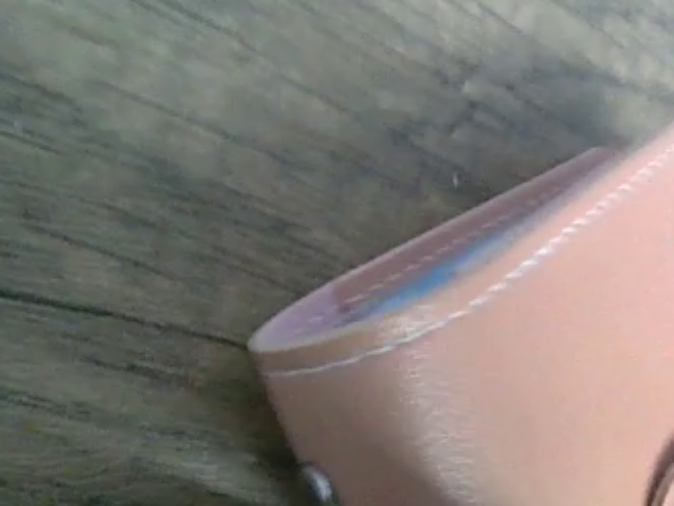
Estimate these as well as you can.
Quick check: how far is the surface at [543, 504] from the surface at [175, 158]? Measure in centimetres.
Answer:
Approximately 5.5 cm
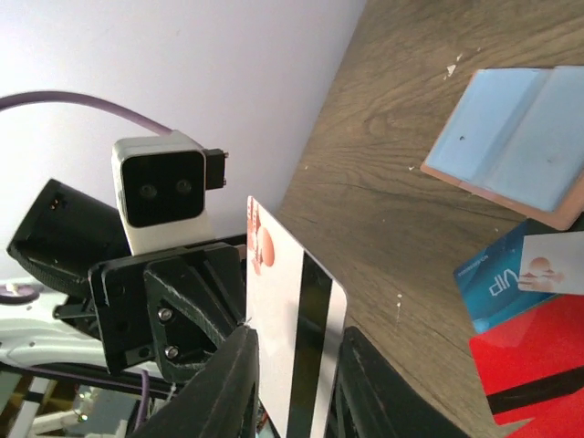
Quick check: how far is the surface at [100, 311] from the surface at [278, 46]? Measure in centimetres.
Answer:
Approximately 66.9 cm
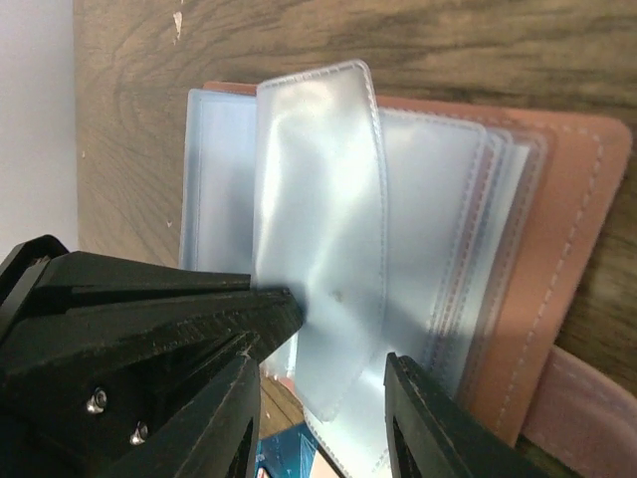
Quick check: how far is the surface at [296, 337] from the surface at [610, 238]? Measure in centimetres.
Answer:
Approximately 9.2 cm
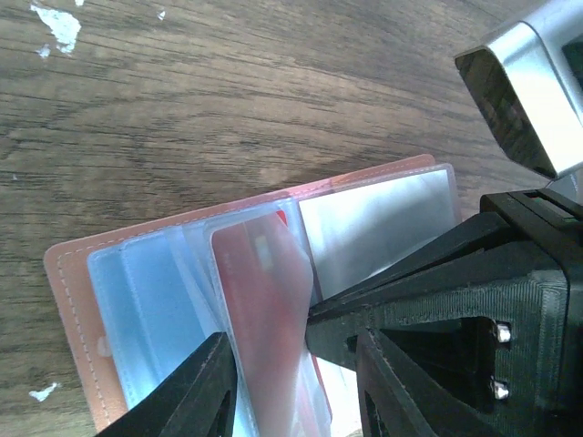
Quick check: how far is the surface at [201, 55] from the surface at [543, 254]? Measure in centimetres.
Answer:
Approximately 13.0 cm
